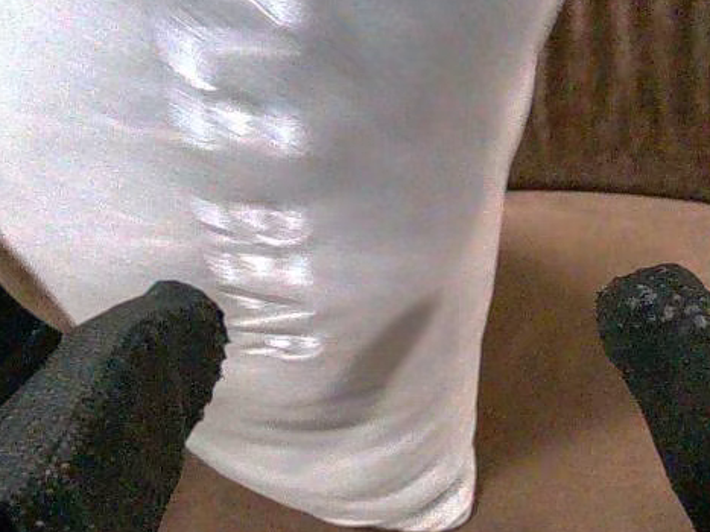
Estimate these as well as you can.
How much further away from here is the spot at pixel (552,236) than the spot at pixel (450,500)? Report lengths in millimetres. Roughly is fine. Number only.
169
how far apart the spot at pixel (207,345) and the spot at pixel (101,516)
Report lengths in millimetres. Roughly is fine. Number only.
37
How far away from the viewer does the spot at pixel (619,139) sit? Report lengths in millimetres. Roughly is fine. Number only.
488
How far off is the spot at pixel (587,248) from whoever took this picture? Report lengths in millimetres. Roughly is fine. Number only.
455
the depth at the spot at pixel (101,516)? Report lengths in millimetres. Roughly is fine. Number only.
66
